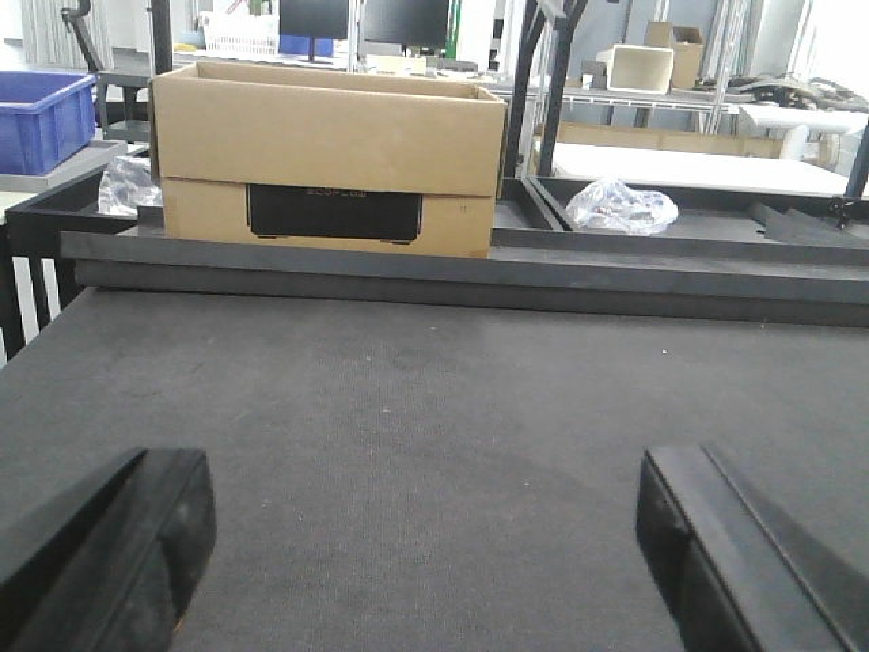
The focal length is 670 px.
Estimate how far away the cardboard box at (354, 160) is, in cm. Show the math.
Real span ~ 44.9 cm
Opposite edges: (156, 147), (499, 170)
Span in pixels = sqrt((499 - 156)**2 + (170 - 147)**2) = 344 px
Depth = focal length * real span / span in pixels = 670 * 44.9 / 344 = 87.5 cm
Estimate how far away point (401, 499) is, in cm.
58.8
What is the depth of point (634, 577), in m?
0.528
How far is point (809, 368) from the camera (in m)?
0.887
